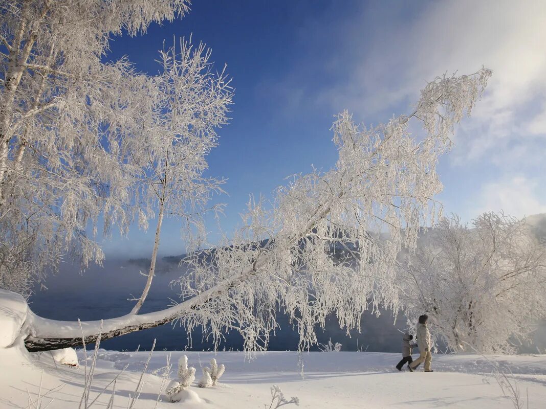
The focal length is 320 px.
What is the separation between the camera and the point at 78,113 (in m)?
4.82

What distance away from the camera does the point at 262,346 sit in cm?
510

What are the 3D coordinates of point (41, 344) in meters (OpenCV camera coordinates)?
(-2.97, 1.81, 4.15)

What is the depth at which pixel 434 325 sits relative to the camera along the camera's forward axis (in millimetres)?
13511

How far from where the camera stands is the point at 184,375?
3543 millimetres

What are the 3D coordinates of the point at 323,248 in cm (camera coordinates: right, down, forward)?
(77, 67, 495)

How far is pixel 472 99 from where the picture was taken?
15.1ft

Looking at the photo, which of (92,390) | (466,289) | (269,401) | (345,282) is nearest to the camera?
(92,390)

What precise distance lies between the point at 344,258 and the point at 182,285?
8.65ft

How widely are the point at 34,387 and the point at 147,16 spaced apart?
611cm

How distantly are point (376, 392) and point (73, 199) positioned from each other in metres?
5.67

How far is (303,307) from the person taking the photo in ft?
16.5

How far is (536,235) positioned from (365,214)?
44.0 feet

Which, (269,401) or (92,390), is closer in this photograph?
(92,390)

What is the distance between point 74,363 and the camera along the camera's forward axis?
4980mm

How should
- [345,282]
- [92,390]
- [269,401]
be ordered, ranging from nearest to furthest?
1. [92,390]
2. [269,401]
3. [345,282]

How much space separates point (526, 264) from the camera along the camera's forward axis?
12.5m

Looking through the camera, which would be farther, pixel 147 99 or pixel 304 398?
pixel 147 99

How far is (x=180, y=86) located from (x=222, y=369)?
4605mm

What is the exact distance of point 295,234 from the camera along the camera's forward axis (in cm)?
475

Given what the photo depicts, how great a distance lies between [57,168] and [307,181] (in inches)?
155

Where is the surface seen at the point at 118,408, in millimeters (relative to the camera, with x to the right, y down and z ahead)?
(-1323, 1758, 2771)

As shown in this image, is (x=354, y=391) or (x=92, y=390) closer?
(x=92, y=390)
